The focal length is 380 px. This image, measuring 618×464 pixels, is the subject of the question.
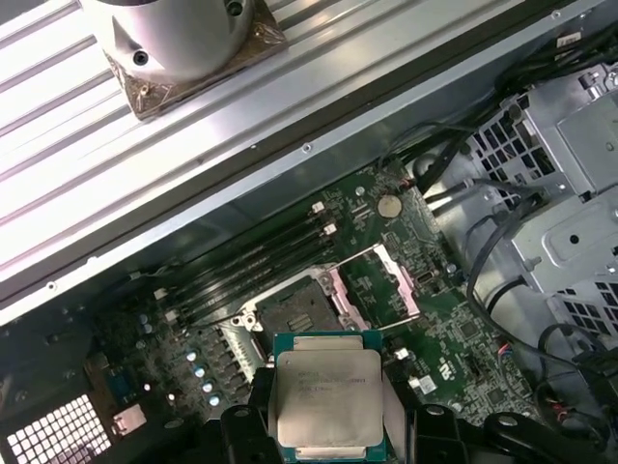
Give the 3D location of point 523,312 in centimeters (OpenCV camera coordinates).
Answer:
(19.0, 6.7, 33.3)

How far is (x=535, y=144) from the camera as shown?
0.260m

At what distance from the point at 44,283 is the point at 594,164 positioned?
326 millimetres

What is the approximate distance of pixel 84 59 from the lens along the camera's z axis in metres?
0.371

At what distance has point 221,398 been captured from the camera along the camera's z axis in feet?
1.039

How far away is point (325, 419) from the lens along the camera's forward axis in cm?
15.2

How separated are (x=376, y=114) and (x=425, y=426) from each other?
136 mm

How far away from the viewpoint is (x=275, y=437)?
149mm

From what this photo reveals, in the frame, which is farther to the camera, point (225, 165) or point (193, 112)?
point (193, 112)

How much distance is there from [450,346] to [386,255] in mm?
93

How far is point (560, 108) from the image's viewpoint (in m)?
0.250

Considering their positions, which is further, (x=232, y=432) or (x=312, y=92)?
(x=312, y=92)

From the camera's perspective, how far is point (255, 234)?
32.8cm

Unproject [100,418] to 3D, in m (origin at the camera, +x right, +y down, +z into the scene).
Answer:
(-0.155, 0.137, 0.286)

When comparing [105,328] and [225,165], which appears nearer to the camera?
[225,165]

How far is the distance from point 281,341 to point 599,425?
292mm

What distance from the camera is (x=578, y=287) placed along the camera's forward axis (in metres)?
0.294

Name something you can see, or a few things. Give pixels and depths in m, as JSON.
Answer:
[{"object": "cpu cover", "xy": [382, 285], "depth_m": 0.324}]
